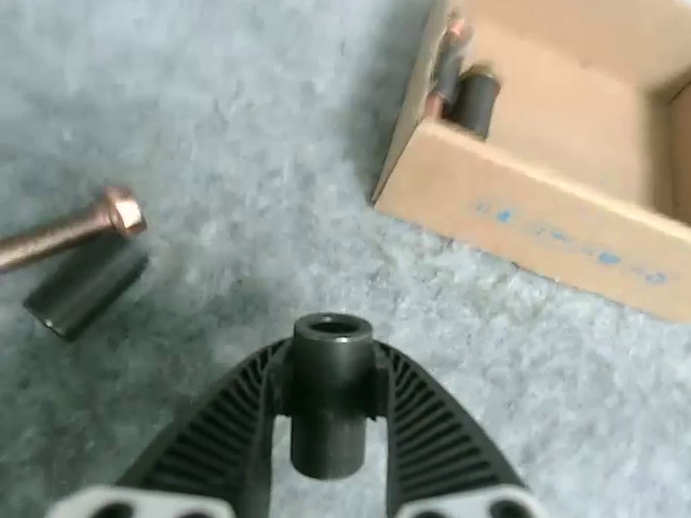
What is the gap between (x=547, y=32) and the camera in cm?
27.7

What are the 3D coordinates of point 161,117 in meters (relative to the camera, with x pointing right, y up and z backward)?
(-0.079, 0.057, -0.196)

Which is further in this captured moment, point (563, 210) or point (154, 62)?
point (154, 62)

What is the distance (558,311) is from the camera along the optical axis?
0.692 ft

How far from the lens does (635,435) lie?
195 mm

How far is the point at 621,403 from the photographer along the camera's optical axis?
0.655 feet

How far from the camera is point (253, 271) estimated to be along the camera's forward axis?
0.18m

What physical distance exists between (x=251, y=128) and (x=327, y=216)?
0.165ft

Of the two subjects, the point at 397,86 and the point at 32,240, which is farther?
the point at 397,86

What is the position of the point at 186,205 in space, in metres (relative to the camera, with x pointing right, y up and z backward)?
(-0.065, 0.020, -0.183)

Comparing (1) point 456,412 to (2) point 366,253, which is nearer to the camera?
(1) point 456,412

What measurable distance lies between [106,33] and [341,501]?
20.5 centimetres

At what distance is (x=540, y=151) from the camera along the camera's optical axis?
0.25 metres

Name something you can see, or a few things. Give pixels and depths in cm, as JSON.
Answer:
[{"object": "short black cylindrical sleeve", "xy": [327, 432], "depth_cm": 11.3}, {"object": "brown cardboard box", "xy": [518, 222], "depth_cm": 19.0}]

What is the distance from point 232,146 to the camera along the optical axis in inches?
7.86

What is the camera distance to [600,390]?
20.0 cm

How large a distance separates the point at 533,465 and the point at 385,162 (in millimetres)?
132

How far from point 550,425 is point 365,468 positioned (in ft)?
0.25
